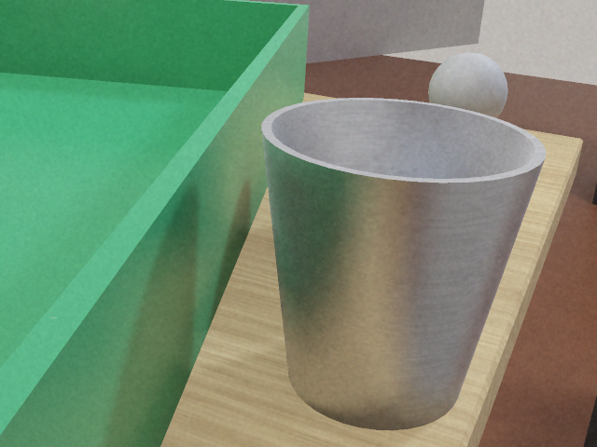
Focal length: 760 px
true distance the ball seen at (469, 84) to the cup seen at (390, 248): 0.352 meters.
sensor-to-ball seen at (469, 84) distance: 0.529 meters.
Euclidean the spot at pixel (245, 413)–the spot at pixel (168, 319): 0.045 meters.
